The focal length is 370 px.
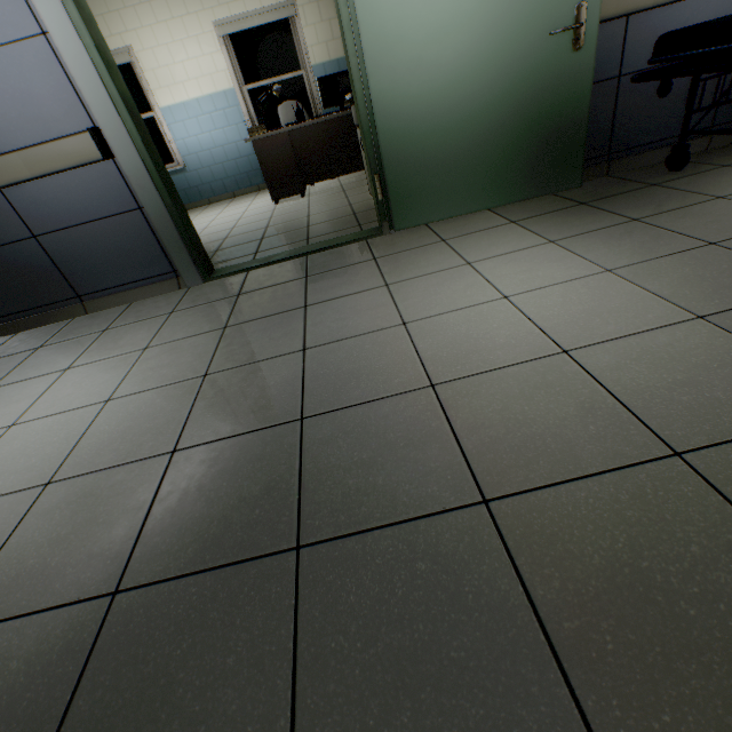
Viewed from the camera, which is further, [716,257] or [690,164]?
[690,164]

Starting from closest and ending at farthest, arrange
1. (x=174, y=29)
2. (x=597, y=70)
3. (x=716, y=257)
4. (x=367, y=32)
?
(x=716, y=257)
(x=367, y=32)
(x=597, y=70)
(x=174, y=29)

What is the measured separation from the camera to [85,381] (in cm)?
203

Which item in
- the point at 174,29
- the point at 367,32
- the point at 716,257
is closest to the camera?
the point at 716,257

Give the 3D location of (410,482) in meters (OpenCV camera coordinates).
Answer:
(0.13, 0.33, 1.04)

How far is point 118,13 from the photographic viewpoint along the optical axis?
18.3 feet

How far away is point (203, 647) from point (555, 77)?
3.35m

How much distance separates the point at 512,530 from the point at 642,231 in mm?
1971

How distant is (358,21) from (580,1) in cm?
132

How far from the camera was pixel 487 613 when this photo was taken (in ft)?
2.45

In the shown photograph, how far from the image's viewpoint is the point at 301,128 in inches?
193

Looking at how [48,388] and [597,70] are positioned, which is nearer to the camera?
[48,388]

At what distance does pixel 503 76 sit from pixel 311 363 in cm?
229

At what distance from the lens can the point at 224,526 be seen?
3.47 feet

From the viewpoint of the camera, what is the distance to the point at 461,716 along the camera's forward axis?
2.08ft

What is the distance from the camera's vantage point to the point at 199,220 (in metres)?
5.83

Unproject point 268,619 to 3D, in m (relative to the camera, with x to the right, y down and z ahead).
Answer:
(-0.22, 0.58, 0.83)

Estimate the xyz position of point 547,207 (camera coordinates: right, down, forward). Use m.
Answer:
(1.32, -1.15, 2.66)

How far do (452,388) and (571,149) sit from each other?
238cm

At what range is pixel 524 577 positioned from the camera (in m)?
0.79

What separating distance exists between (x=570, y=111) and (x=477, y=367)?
2271 millimetres

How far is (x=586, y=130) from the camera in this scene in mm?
2553

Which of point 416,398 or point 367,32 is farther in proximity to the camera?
point 367,32
